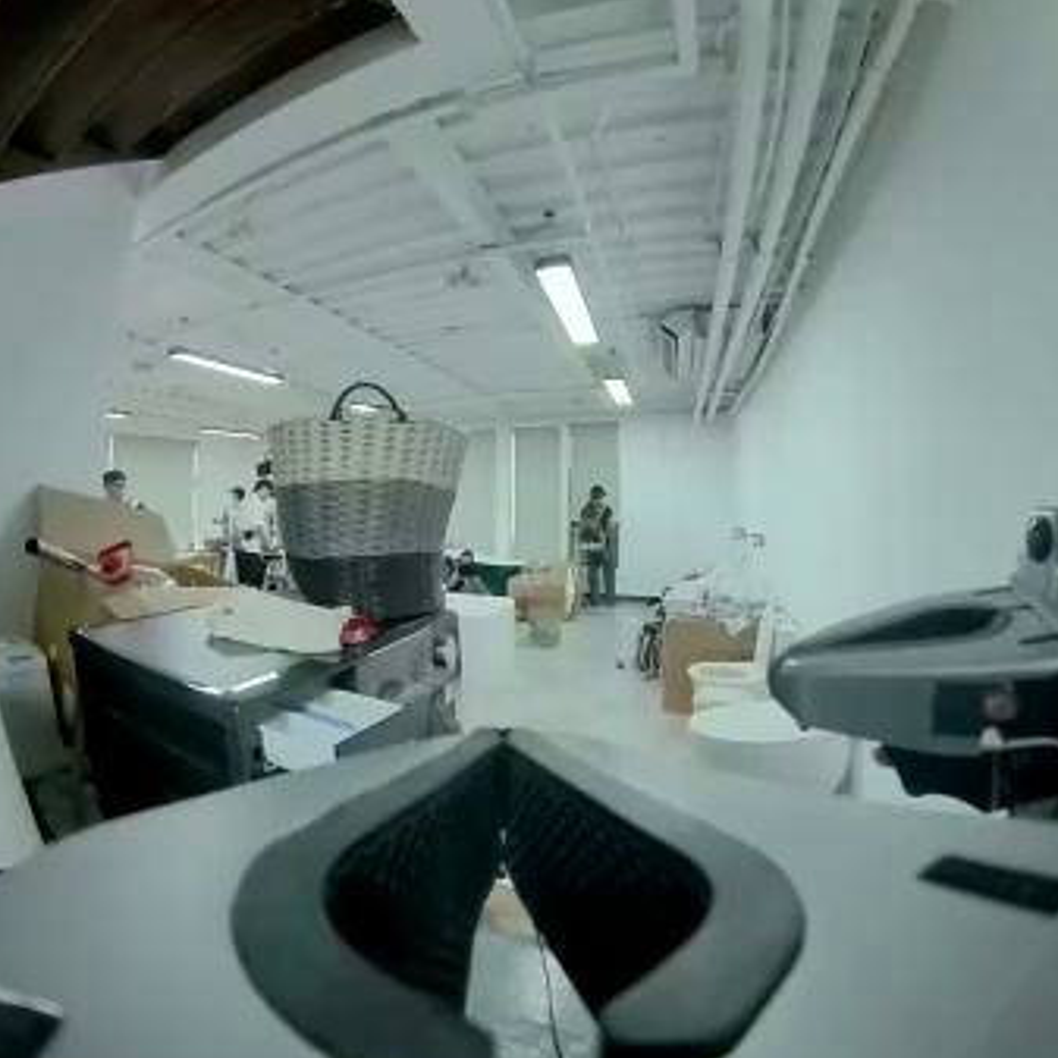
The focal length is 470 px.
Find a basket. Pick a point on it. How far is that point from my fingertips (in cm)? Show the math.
Where the fingertips would meet: pixel (521, 715), depth ≈ 11.0 cm
Basket: pixel (368, 485), depth ≈ 89.5 cm
Ahead = object depth - fingertip depth = 89.5 - 11.0 = 78.5 cm
Right of the fingertips ≈ -23.9 cm
Down from the fingertips ≈ -7.8 cm
Distance = √(ahead² + right² + down²) = √(78.5² + (-23.9)² + (-7.8)²) = 82.4 cm
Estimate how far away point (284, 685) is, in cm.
57.3
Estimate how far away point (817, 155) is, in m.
1.33
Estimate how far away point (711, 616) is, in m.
2.71
